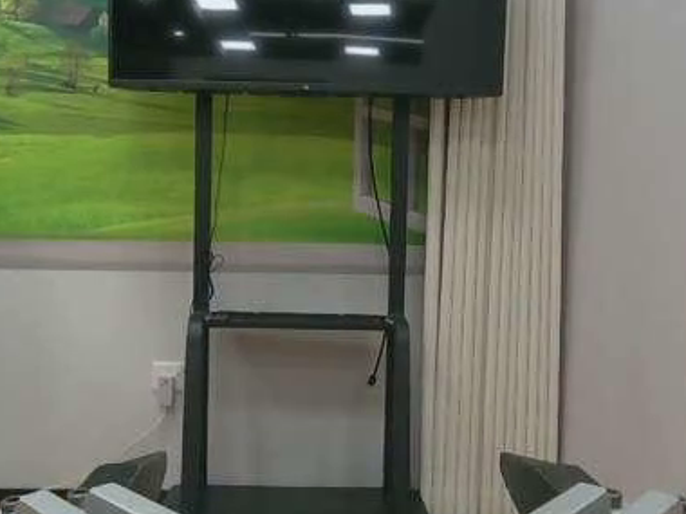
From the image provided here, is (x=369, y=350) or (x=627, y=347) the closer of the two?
(x=627, y=347)

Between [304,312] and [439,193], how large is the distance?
0.500 m

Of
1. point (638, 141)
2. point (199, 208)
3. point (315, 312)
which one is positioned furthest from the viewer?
point (315, 312)

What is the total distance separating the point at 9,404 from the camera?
6.345 feet

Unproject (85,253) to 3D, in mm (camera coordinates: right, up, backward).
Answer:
(-722, 9, -1949)

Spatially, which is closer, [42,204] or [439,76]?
[439,76]

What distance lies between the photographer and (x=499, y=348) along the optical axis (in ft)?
6.303

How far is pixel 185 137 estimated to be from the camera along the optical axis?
1.972 meters

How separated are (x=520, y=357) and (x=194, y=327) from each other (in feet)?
2.870

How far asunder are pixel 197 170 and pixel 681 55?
44.95 inches

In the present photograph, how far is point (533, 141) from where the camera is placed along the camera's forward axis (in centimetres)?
192.3

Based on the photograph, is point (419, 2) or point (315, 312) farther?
point (315, 312)

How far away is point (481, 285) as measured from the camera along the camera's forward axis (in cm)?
191.7

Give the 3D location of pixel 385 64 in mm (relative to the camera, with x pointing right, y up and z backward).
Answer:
(100, 468, -1769)

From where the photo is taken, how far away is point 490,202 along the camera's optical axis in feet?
6.297

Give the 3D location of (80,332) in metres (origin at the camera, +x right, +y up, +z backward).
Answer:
(-0.744, -0.215, -1.952)

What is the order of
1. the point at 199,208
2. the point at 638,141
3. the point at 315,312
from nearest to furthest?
the point at 638,141, the point at 199,208, the point at 315,312

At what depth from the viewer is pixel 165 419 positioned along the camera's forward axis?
1983mm

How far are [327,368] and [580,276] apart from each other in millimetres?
731

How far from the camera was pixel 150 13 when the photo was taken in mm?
1719

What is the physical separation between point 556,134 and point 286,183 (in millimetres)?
737

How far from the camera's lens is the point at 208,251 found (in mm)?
1870

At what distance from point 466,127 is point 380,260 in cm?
43.4
